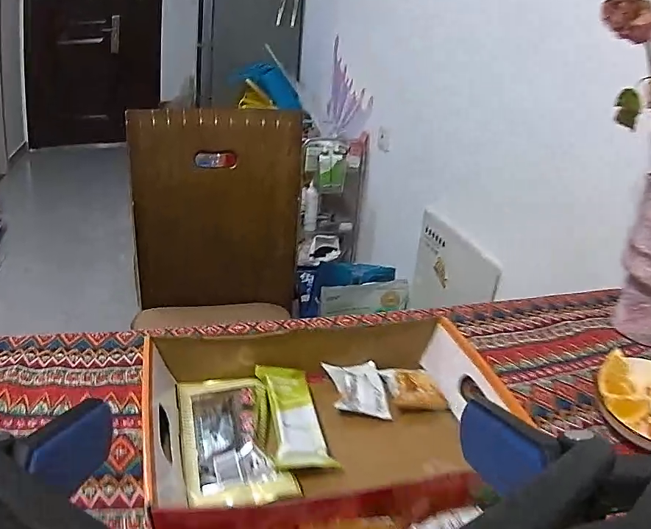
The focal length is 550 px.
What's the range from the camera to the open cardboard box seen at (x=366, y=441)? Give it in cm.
About 51 centimeters.

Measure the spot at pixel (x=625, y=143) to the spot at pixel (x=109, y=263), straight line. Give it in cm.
That's roughly 215 centimeters.

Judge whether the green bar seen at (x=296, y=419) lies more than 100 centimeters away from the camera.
Nope

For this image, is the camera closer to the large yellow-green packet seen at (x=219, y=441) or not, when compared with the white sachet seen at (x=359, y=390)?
Yep

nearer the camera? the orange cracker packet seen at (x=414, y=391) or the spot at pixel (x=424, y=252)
The closer one is the orange cracker packet seen at (x=414, y=391).

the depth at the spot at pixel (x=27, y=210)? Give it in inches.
About 114 inches.

